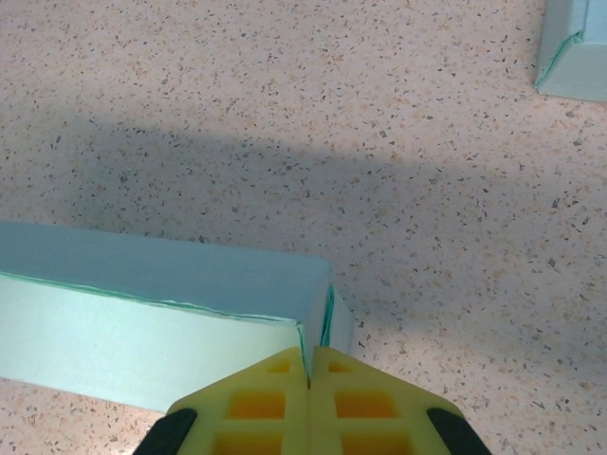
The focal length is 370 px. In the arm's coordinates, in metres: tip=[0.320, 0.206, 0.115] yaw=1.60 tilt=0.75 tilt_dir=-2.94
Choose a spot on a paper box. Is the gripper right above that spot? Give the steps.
Paper box: at (572, 61)
Going straight down, the gripper lands at: (342, 351)
Gap right in the image: about 0.119 m
Gap up in the image: about 0.136 m
Image right, in the arm's axes = (cos(yaw), sin(yaw)) = (cos(1.60), sin(1.60)) = (-0.029, 1.000)
Image up, in the arm's axes = (-sin(yaw), cos(yaw)) = (-1.000, -0.029)
Move = gap right * image right + gap up * image up = 0.119 * (-0.029, 1.000) + 0.136 * (-1.000, -0.029) = (-0.139, 0.115) m
Target = tip + move = (0.320, 0.206) + (-0.139, 0.115) = (0.181, 0.321) m
Length of the move = sqrt((-0.139)^2 + 0.115^2) = 0.180 m
Lined up (within 0.02 m)? 0.180 >= 0.02, so no
